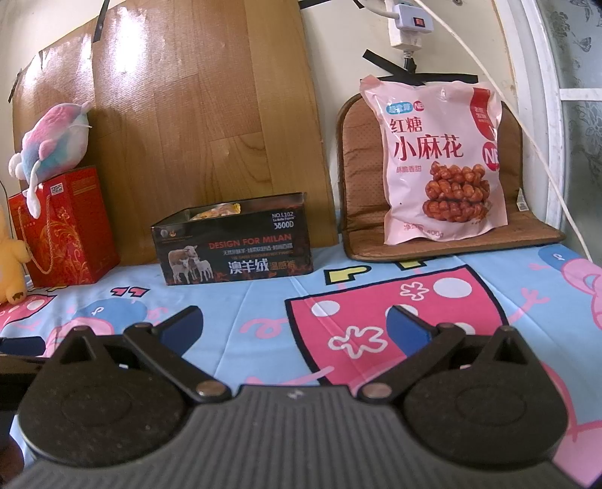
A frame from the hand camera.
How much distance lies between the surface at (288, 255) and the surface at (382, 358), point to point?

17.3 centimeters.

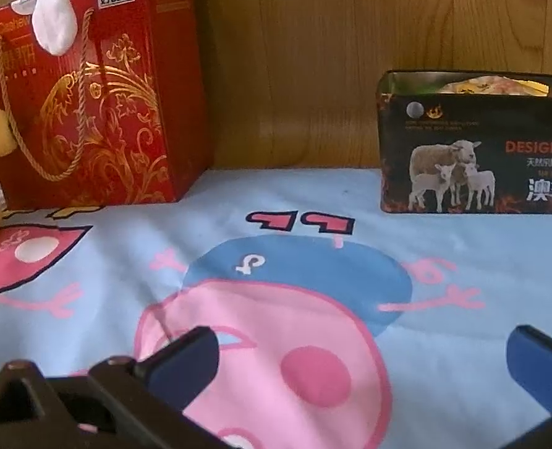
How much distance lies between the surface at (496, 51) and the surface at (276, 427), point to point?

35.7 centimeters.

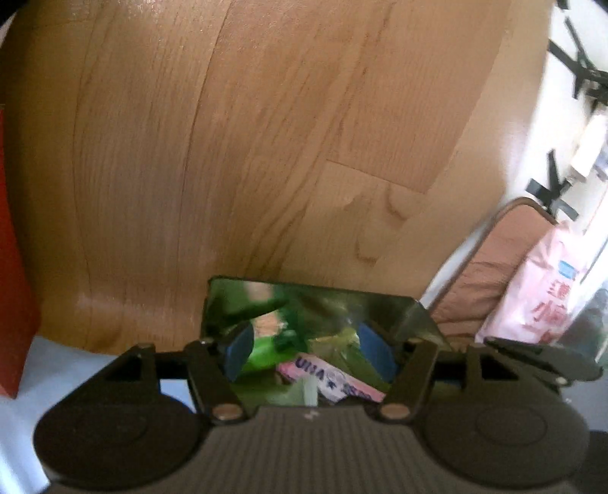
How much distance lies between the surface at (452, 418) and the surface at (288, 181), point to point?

16.1 centimeters.

